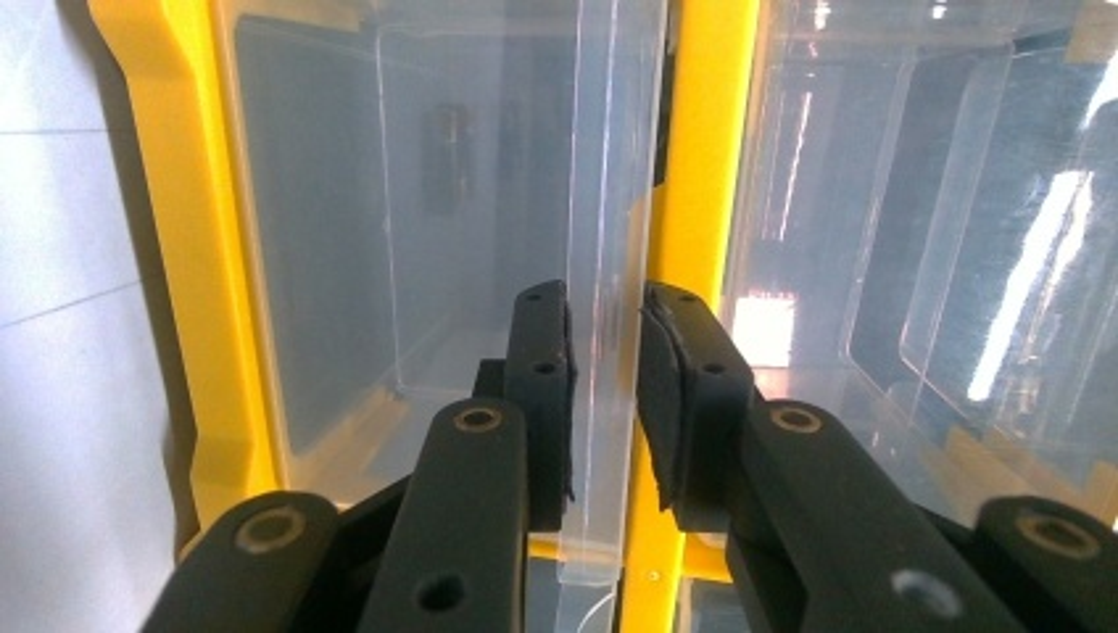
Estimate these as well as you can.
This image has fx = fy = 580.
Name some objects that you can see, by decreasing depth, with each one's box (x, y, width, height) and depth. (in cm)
- yellow plastic frame: [620, 0, 139, 633]; 9.9 cm
- yellow plastic frame: [90, 0, 192, 525]; 9.7 cm

